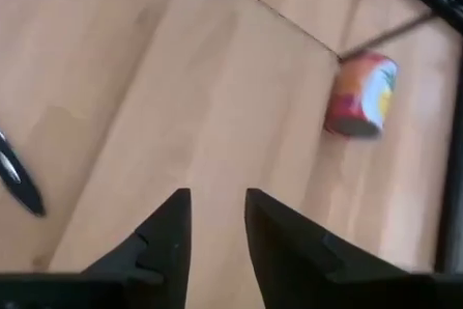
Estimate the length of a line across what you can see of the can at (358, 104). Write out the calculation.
Physical size ≈ 9.9 cm
Edges: (350, 136), (373, 52)
Size in pixels = √((373 - 350)² + (136 - 52)²) = 87 px
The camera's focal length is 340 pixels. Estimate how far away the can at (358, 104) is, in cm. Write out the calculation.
Distance from the camera = focal length · physical size / size in pixels = 340 · 9.9 / 87 = 38.7 cm
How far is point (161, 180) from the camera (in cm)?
27.7
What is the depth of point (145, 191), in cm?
27.0
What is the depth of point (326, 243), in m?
0.07
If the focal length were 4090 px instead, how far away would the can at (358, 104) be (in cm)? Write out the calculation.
Distance from the camera = focal length · physical size / size in pixels = 4090 · 9.9 / 87 = 465.4 cm
